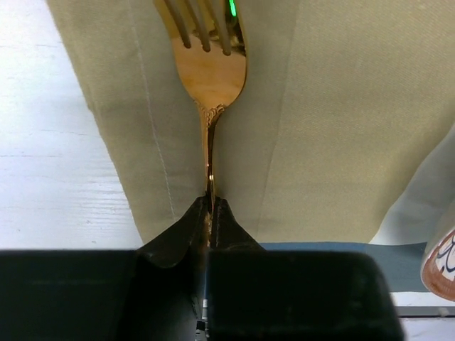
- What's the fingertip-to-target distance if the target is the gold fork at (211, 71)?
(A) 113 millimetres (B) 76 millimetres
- B
